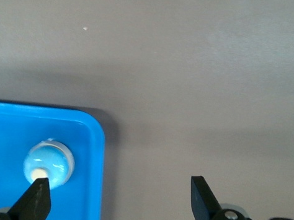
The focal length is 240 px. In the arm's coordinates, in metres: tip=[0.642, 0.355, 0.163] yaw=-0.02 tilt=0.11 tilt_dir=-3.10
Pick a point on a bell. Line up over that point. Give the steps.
Bell: at (47, 163)
Going straight down, the gripper lands at: (139, 123)
Gap right in the image ≈ -0.115 m
Gap up in the image ≈ -0.045 m
Image right, in the arm's axes = (cos(yaw), sin(yaw)) = (cos(-0.02), sin(-0.02)) = (1.000, -0.020)
Image up, in the arm's axes = (-sin(yaw), cos(yaw)) = (0.020, 1.000)
Move = gap right × image right + gap up × image up = -0.115 × (1.000, -0.020) + (-0.045) × (0.020, 1.000) = (-0.116, -0.043) m
Goal = tip + move = (0.642, 0.355) + (-0.116, -0.043) = (0.526, 0.312) m
Distance to move = √((-0.116)² + (-0.043)²) = 0.124 m
Lined up already (within 0.02 m)? 0.124 ≥ 0.02, so no
